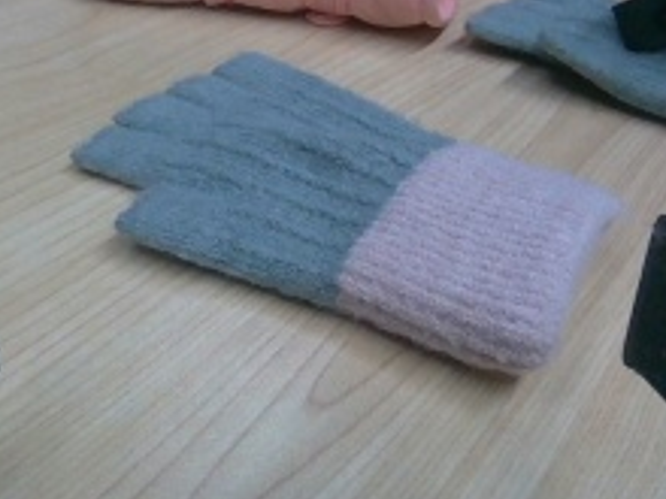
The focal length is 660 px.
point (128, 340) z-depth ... 161 millimeters
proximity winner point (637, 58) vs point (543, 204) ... point (543, 204)
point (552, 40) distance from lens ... 293 millimeters
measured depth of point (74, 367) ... 153 millimeters
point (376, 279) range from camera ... 169 millimeters
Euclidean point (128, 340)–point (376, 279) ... 64 millimeters
